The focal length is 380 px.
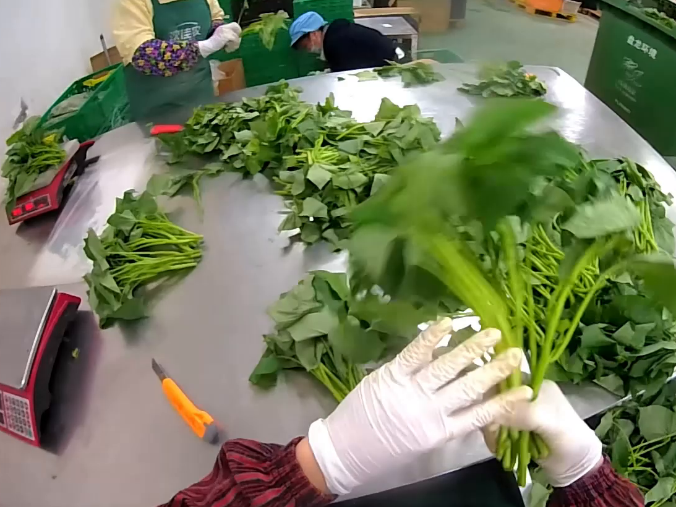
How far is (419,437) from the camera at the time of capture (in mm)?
232

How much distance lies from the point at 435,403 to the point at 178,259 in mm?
635

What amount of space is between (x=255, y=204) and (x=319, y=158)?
0.571 feet

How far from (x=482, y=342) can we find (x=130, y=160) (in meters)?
1.221

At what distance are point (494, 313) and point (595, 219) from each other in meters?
0.143

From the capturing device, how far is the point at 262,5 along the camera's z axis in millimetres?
2143

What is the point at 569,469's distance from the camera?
10.16 inches

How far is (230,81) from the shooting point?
2.327 metres

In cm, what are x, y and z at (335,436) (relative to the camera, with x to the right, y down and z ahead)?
(-0.7, 13.5, 26.1)

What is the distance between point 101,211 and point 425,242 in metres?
1.083

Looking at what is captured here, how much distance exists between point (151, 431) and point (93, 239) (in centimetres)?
37.0

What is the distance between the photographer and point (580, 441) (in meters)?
0.250

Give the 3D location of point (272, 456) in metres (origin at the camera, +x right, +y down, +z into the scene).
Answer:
(-0.062, 0.162, 0.278)

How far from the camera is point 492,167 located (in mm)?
296

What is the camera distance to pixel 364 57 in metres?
1.951

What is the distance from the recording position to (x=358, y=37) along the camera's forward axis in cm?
190.8

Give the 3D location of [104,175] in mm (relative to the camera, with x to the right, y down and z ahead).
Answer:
(-801, -266, 1083)

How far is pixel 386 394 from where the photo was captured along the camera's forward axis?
0.818ft
